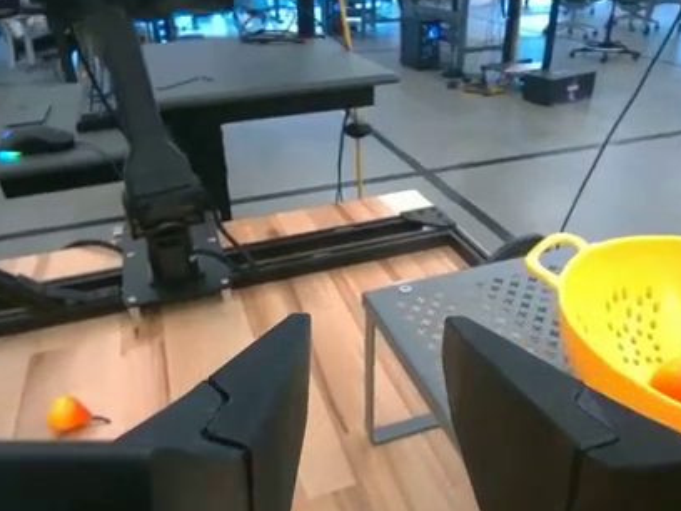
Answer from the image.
To grab the colander at (x=668, y=298), do I steer left or right?
A. right
B. left
A.

How far is the colander at (x=668, y=298) from where the picture was taken?
A. 205 millimetres
B. 319 millimetres
B.

